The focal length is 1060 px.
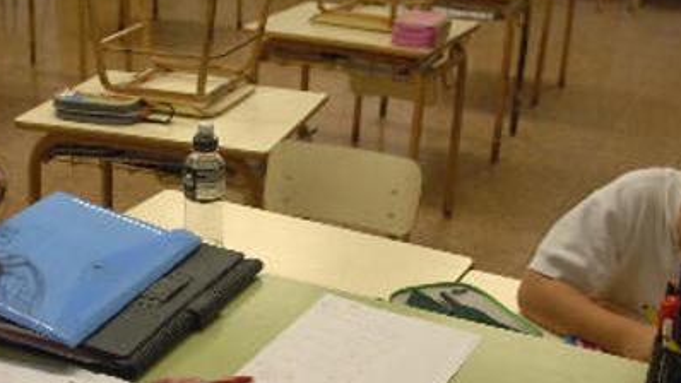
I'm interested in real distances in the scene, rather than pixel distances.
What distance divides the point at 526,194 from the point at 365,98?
1.25 meters

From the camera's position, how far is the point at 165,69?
287 centimetres

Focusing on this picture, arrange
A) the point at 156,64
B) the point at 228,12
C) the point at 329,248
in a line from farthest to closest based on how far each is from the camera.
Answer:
1. the point at 228,12
2. the point at 156,64
3. the point at 329,248

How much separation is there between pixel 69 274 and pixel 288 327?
0.31 m

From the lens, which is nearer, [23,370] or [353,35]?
[23,370]

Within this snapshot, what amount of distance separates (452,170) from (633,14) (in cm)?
393

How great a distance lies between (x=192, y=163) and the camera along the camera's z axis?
197cm

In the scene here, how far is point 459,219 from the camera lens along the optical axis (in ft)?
12.4

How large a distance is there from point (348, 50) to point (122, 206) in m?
0.99

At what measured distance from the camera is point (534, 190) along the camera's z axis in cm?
412

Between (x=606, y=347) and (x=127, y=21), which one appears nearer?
(x=606, y=347)

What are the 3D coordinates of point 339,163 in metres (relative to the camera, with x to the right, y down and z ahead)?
(0.00, -0.06, 2.28)

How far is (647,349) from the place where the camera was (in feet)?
5.60

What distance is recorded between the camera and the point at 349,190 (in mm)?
2289

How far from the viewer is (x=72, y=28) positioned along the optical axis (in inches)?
244

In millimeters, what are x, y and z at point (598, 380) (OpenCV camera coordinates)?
(316, 236, 1373)

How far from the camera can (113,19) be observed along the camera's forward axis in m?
6.43

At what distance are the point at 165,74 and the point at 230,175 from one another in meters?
0.48

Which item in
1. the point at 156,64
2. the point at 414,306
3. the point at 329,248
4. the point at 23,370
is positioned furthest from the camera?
the point at 156,64

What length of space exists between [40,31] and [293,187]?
426cm

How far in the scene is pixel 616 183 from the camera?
1894 millimetres

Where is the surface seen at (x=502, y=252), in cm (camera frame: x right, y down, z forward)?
(51, 20, 353)
